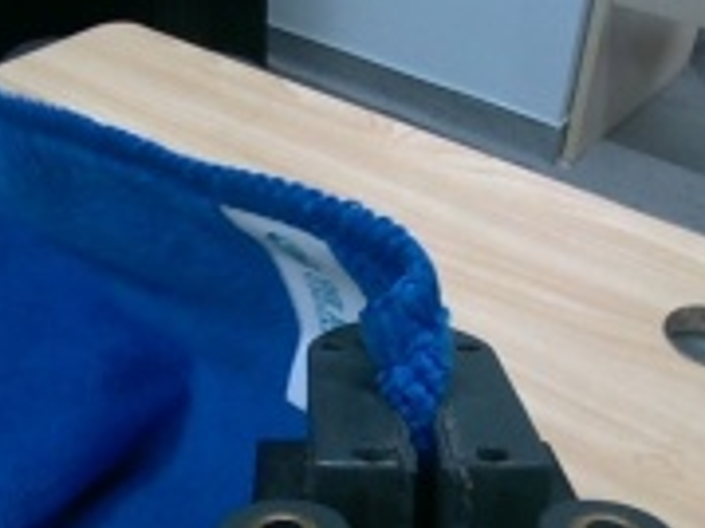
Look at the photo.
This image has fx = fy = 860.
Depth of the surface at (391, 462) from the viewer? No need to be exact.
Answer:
8 centimetres from the camera.
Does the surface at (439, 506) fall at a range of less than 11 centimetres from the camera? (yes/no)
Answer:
yes
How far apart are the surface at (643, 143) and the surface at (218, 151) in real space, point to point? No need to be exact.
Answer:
approx 138 centimetres
